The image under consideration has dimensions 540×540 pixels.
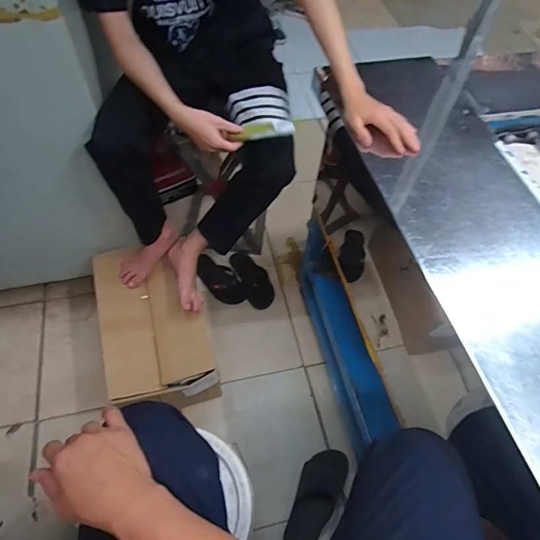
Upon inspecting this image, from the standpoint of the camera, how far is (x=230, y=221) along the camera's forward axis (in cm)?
109.1

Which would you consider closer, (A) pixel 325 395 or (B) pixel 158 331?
(B) pixel 158 331

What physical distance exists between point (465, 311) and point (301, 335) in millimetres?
792

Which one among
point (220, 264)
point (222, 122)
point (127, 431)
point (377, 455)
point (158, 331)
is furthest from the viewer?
point (220, 264)

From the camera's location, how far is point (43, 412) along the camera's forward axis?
119.2 centimetres

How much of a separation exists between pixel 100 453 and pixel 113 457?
0.55 inches

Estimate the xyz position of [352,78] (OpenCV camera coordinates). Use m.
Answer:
(0.164, -0.380, 0.806)

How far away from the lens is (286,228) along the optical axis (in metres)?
1.58

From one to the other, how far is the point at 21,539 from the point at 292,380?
0.76 metres

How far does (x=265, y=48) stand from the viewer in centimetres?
105.9

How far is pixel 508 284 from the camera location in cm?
62.6

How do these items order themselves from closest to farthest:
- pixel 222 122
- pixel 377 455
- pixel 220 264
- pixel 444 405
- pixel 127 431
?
1. pixel 127 431
2. pixel 377 455
3. pixel 222 122
4. pixel 444 405
5. pixel 220 264

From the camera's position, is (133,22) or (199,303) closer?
(133,22)

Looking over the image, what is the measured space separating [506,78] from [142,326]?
1135mm

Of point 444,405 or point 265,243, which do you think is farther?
point 265,243

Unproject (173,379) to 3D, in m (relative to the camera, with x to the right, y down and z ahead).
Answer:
(-0.249, 0.281, 1.049)

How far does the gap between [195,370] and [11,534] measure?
18.96 inches

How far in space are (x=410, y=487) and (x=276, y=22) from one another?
97.97 inches

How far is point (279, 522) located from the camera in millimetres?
1054

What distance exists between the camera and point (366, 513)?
53.4 cm

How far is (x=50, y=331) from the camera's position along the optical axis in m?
1.31

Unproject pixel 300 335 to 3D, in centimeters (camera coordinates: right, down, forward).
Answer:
(10.2, 21.6, 135.6)

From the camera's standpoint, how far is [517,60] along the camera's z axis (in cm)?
100.6
